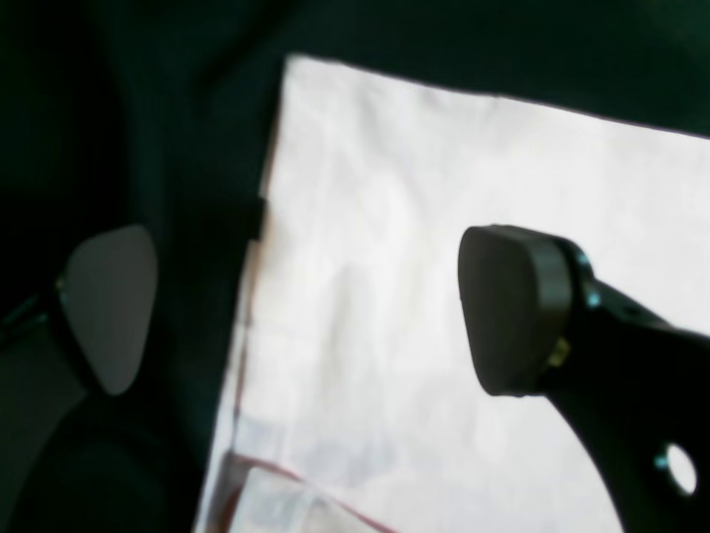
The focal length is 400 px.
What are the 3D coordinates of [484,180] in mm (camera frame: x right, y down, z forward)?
(58, -39, 189)

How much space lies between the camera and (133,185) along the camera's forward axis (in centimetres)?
17.6

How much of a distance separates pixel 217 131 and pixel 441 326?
0.446ft

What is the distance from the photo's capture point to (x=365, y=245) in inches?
7.27

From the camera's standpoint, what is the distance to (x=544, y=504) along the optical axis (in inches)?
7.37

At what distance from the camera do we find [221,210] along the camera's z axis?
0.180 meters

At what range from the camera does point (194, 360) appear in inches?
7.07

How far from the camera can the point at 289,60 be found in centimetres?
18.6

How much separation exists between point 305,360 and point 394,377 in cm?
4.1

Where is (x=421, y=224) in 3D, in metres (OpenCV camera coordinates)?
(0.030, -0.019, 0.186)

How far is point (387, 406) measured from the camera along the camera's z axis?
7.25 inches

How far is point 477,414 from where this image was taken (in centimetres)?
18.6

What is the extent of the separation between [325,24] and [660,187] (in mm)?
169

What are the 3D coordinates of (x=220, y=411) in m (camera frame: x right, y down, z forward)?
(-0.063, 0.067, 0.180)

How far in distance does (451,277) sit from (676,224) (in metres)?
0.101

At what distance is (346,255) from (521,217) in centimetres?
8.0

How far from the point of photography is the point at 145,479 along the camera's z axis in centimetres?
18.0

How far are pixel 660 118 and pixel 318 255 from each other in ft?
0.535
